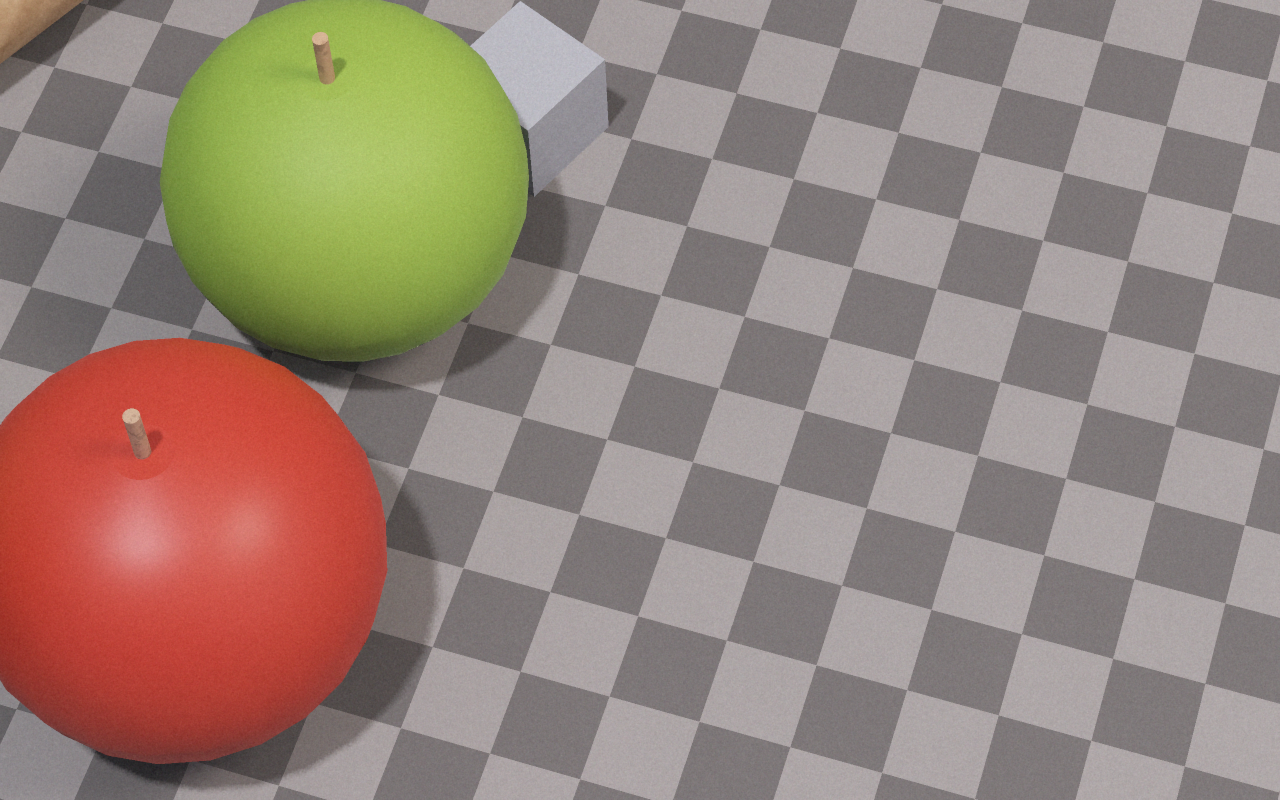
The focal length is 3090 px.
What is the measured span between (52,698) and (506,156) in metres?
0.114

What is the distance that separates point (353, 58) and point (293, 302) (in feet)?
0.130

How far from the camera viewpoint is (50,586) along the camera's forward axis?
0.443m

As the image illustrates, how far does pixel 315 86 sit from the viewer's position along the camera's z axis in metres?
0.485

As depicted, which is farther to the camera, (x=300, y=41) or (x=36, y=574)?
(x=300, y=41)

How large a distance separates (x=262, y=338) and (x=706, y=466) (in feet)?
0.249

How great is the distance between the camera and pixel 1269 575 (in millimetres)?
499

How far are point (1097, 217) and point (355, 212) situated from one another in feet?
0.443

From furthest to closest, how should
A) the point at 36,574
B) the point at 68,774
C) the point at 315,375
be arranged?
the point at 315,375
the point at 68,774
the point at 36,574

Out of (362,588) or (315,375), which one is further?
(315,375)

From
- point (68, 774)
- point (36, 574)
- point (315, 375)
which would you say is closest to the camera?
point (36, 574)

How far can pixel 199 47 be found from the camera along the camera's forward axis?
1.833ft

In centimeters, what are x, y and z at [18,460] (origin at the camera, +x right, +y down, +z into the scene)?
(-9.1, 0.9, 45.2)

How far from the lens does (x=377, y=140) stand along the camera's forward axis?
48.2cm

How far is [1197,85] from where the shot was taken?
1.803ft

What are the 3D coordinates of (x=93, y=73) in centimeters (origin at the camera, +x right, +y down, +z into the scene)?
(-9.8, -5.9, 55.6)

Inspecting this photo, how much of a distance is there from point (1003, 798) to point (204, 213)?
155 millimetres

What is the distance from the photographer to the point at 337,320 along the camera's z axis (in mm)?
491

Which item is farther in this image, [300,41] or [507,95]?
[507,95]

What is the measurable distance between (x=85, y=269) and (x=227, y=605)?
111mm

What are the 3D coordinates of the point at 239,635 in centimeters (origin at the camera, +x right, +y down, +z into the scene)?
(-5.8, 3.4, 44.5)

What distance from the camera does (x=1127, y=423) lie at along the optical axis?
0.514m

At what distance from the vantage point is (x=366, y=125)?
1.582 feet
